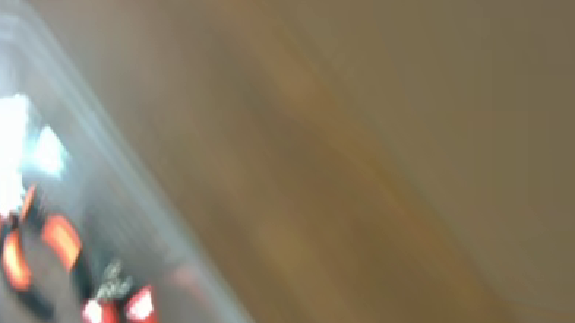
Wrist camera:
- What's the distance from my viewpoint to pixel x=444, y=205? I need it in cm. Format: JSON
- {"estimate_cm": 51.5}
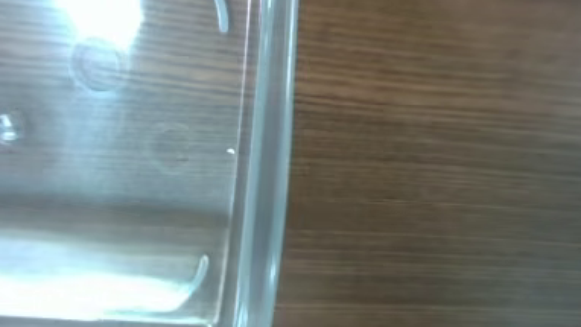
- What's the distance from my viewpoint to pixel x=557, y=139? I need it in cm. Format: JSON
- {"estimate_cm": 19.5}
